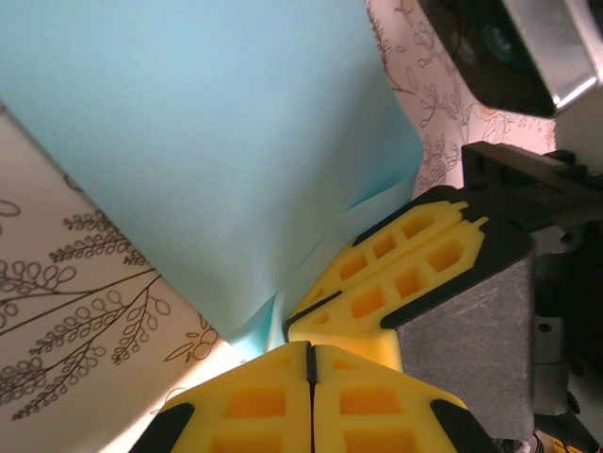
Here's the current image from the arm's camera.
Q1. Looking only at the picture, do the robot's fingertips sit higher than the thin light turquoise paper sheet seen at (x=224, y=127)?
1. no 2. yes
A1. 1

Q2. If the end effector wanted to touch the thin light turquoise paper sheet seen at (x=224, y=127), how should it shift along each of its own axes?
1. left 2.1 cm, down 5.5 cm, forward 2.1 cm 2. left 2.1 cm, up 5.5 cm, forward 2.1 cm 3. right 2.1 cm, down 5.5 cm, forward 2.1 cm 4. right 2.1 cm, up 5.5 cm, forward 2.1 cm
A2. 2

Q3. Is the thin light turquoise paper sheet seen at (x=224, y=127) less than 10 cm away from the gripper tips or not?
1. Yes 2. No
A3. 1

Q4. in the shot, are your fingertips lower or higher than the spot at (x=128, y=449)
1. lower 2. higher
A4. 2

